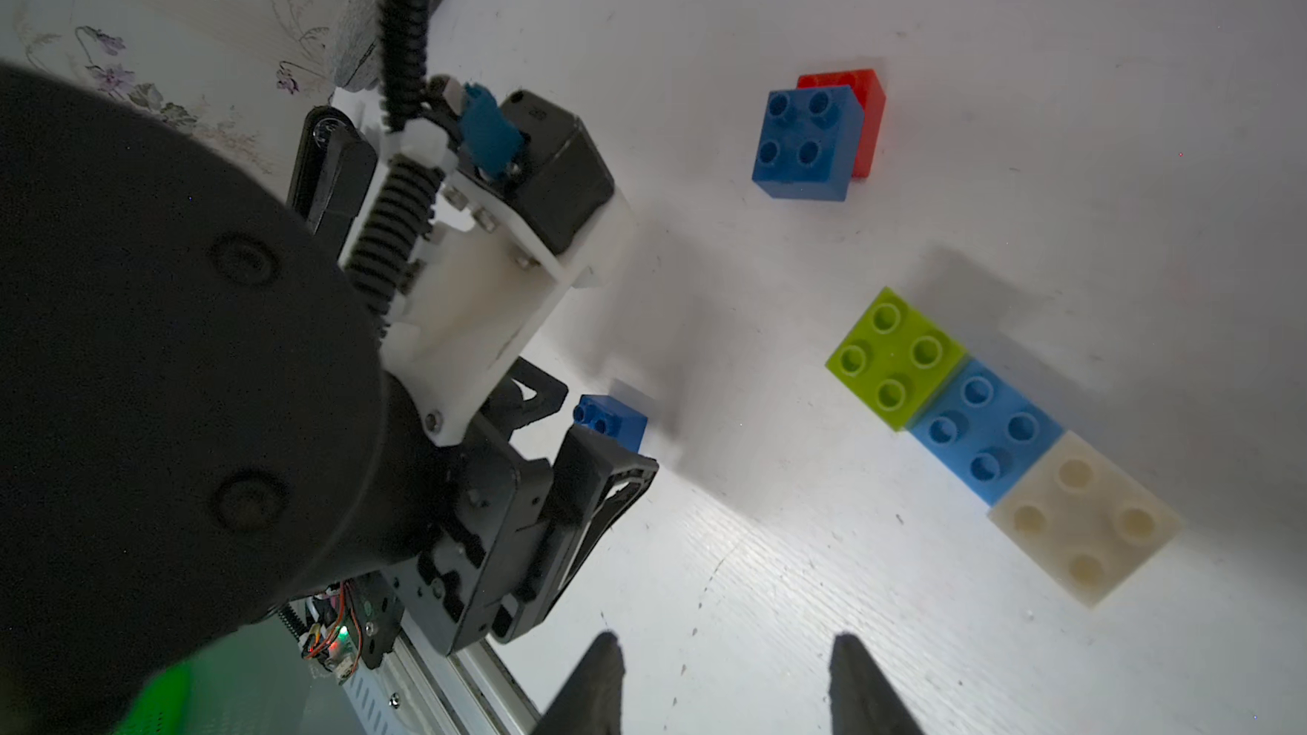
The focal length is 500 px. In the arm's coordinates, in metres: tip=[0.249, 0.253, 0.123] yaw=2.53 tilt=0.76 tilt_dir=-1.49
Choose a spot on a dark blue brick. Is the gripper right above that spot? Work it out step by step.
Dark blue brick: at (813, 120)
Where the gripper would land: (869, 547)
Gap right in the image ≈ -0.005 m
Gap up in the image ≈ 0.143 m
Image right, in the arm's axes = (cos(yaw), sin(yaw)) = (cos(2.53), sin(2.53)) = (-0.819, 0.574)
Image up, in the arm's axes = (-sin(yaw), cos(yaw)) = (-0.574, -0.819)
Move = gap right × image right + gap up × image up = -0.005 × (-0.819, 0.574) + 0.143 × (-0.574, -0.819) = (-0.078, -0.120) m
Target = tip + move = (0.249, 0.253) + (-0.078, -0.120) = (0.171, 0.133) m
Length of the move = √((-0.078)² + (-0.120)²) = 0.143 m
Lined up (within 0.02 m)? 0.143 ≥ 0.02, so no
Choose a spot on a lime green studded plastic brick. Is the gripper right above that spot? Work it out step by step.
Lime green studded plastic brick: at (897, 358)
Where the gripper would land: (869, 547)
Gap right in the image ≈ 0.020 m
Gap up in the image ≈ 0.063 m
Image right, in the arm's axes = (cos(yaw), sin(yaw)) = (cos(2.53), sin(2.53)) = (-0.819, 0.574)
Image up, in the arm's axes = (-sin(yaw), cos(yaw)) = (-0.574, -0.819)
Move = gap right × image right + gap up × image up = 0.020 × (-0.819, 0.574) + 0.063 × (-0.574, -0.819) = (-0.053, -0.040) m
Target = tip + move = (0.249, 0.253) + (-0.053, -0.040) = (0.196, 0.213) m
Length of the move = √((-0.053)² + (-0.040)²) = 0.066 m
Lined up (within 0.02 m)? 0.066 ≥ 0.02, so no
